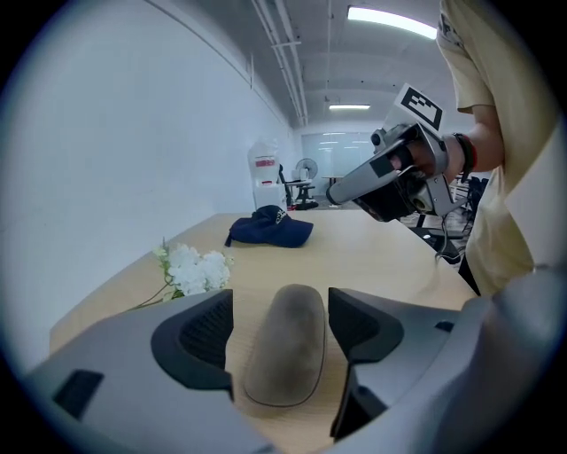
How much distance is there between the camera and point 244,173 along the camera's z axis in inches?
51.90

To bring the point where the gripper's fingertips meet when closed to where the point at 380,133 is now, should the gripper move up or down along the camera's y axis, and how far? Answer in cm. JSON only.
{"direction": "up", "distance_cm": 18.1}

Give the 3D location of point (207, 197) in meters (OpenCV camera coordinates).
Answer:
(-0.511, -0.188, 0.828)

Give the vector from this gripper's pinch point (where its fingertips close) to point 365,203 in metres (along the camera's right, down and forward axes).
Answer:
(0.104, -0.083, 0.057)

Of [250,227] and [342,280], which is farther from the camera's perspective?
[250,227]

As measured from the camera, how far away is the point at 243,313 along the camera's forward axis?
0.20m

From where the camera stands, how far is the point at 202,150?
747 millimetres

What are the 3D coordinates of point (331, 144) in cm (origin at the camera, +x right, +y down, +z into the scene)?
(194.3, -329.9, 483.2)

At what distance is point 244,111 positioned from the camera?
122.7cm

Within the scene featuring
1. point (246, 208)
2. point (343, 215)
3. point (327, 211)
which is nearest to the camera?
point (343, 215)

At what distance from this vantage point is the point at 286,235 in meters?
0.41

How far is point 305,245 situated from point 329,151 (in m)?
5.79

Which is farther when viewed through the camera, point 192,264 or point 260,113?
point 260,113

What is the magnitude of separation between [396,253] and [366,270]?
0.424 feet

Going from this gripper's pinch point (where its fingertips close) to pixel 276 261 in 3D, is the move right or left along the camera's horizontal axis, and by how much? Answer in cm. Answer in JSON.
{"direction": "left", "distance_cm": 2.6}

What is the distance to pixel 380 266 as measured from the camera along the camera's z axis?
0.27 m

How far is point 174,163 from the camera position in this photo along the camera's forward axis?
0.56m

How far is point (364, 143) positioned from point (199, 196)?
6.15 metres

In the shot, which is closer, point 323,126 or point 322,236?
point 322,236

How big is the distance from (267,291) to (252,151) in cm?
149.9

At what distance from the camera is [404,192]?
0.475 feet

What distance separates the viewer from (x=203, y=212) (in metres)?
0.79

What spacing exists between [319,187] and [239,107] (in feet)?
16.10

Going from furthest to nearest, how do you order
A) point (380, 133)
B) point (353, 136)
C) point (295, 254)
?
point (353, 136), point (295, 254), point (380, 133)

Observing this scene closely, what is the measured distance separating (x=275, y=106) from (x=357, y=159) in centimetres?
389.6

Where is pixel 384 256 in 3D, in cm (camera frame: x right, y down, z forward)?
(26.3, 8.3, 30.3)

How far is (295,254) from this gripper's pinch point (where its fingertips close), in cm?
25.7
